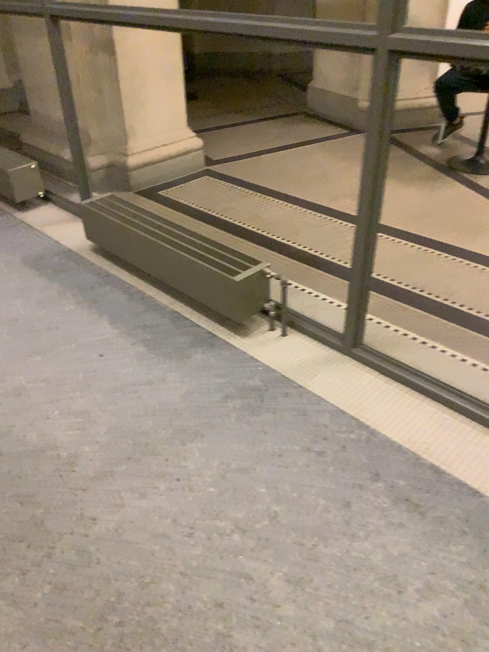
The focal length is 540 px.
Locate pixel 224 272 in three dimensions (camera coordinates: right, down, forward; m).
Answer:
(-0.08, -0.19, 2.23)

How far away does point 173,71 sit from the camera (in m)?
3.74

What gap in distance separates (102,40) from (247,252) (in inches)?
70.6

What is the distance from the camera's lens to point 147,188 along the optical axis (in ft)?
12.5

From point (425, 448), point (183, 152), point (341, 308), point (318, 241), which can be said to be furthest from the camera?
point (183, 152)

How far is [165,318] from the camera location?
2441 millimetres

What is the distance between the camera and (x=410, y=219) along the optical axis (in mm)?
3320

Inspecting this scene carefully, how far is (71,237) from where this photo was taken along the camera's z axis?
3.18 metres

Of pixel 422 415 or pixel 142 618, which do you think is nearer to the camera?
pixel 142 618

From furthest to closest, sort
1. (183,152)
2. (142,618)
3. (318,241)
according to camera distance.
(183,152), (318,241), (142,618)

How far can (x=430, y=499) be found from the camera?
5.27 feet

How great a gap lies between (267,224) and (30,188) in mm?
1546

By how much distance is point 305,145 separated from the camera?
4695 millimetres

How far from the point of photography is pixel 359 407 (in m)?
1.94

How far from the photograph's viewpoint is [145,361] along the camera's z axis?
2.18 meters

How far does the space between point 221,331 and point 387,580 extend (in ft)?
4.02

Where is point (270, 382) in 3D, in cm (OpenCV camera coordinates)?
(10, 24, 206)

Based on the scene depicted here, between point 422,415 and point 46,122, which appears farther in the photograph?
point 46,122

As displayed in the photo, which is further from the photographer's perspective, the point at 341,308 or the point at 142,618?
the point at 341,308

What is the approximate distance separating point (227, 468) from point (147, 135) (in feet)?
9.36

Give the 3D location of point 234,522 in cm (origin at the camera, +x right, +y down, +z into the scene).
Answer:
(-3, 58, 155)

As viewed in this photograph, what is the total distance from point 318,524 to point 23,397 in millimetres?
1177

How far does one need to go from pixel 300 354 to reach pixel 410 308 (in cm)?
61
